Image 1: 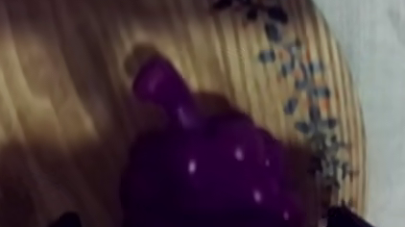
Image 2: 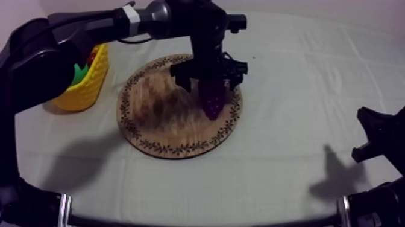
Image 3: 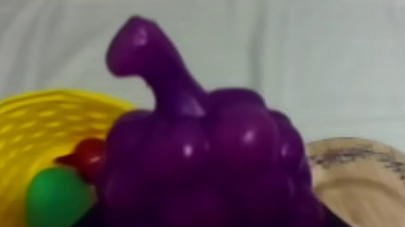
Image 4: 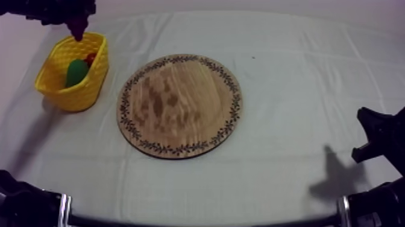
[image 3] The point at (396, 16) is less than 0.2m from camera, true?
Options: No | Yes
No
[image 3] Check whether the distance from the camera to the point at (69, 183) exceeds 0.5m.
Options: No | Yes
No
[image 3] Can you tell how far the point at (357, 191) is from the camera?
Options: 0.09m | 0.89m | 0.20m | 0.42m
0.42m
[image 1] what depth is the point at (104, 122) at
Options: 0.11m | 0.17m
0.17m
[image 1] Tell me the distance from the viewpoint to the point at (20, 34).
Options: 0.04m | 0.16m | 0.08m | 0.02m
0.16m
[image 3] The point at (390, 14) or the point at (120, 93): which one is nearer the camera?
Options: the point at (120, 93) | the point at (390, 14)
the point at (120, 93)
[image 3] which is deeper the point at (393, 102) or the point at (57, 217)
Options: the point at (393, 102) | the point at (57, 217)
the point at (393, 102)
